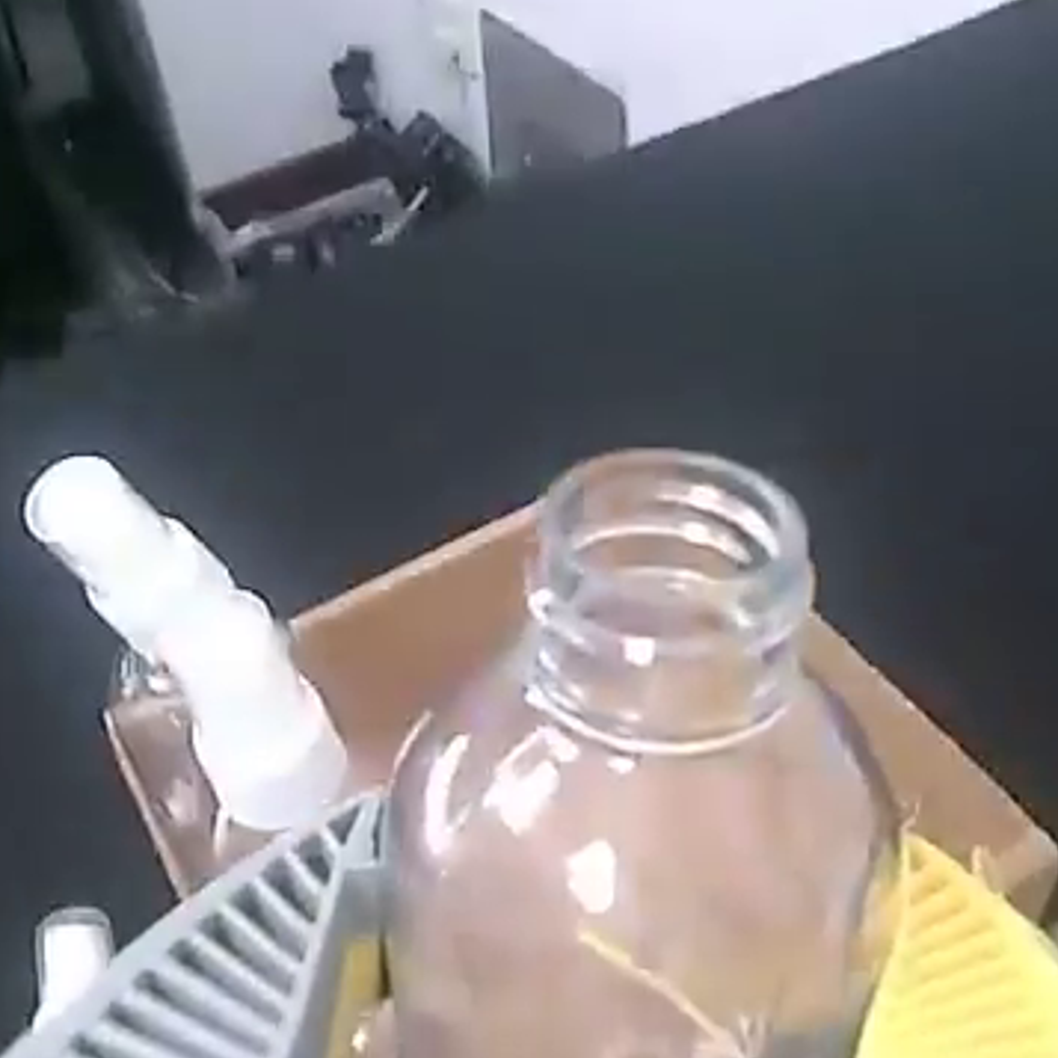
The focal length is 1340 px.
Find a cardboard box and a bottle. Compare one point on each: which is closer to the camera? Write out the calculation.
Cardboard box: pixel (389, 647), depth ≈ 37.0 cm
Bottle: pixel (647, 834), depth ≈ 10.1 cm
Compare the depths: 10.1 < 37.0
Closer to the camera: bottle
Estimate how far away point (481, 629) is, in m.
0.379
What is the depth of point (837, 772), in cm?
10.6
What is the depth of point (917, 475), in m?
0.432
